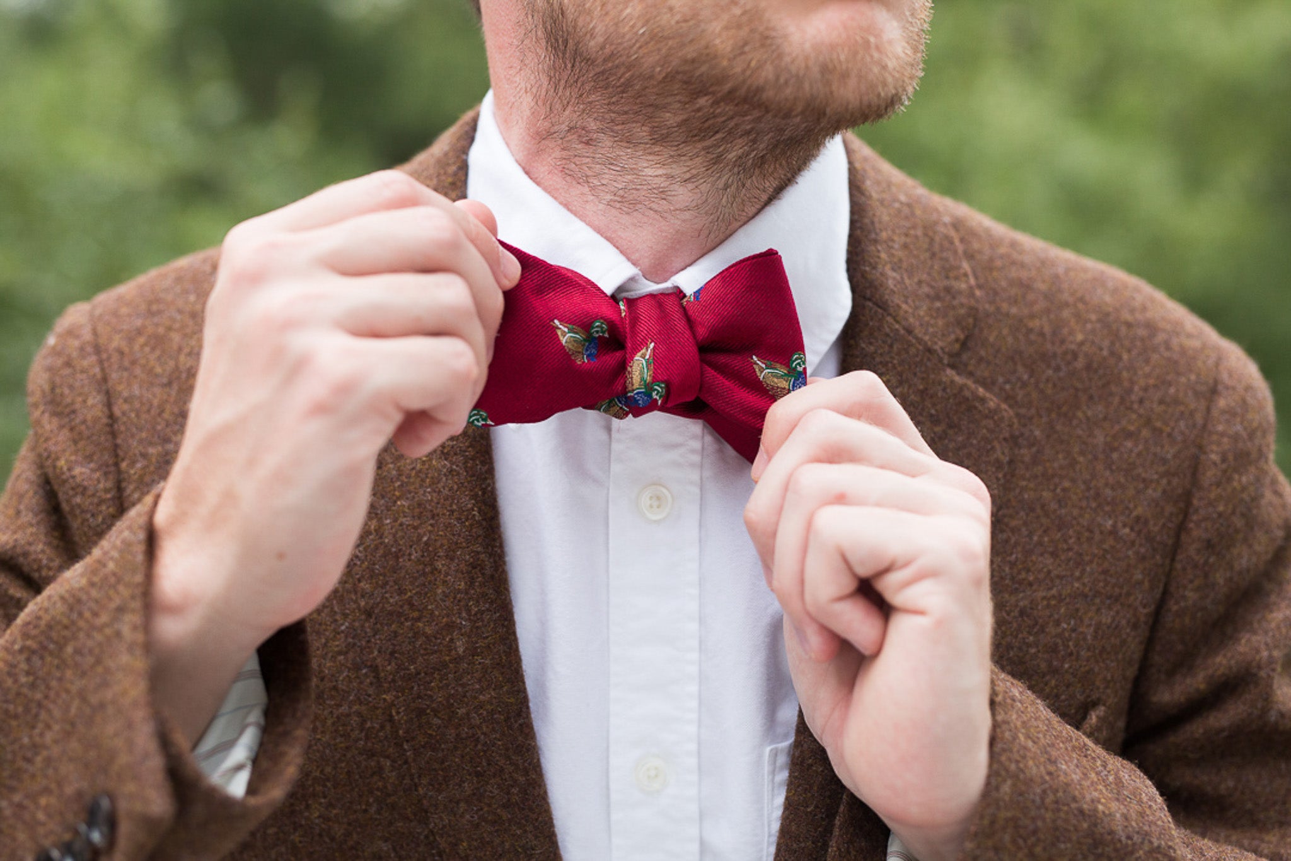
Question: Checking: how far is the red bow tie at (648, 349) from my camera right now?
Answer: 599 mm, roughly.

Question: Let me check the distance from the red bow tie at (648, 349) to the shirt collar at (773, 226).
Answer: Around 99 mm.

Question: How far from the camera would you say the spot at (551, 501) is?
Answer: The spot at (551, 501) sits about 654 mm away.

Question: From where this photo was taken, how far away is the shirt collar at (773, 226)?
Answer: Roughly 668 mm.

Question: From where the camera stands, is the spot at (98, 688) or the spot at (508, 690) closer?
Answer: That would be the spot at (98, 688).

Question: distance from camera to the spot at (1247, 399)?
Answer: Looks like 705 mm.

